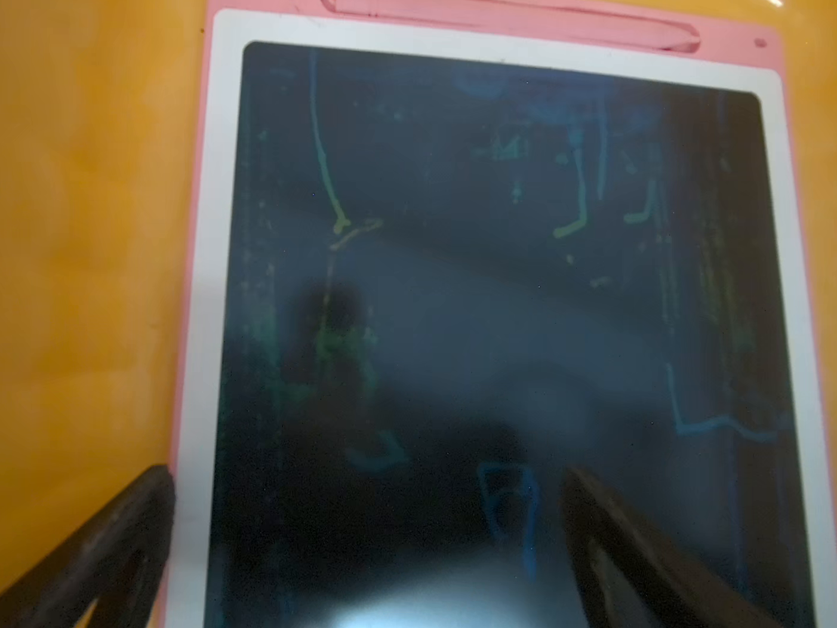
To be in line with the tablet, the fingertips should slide 3.5cm right.
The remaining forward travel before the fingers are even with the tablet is 3.4cm.
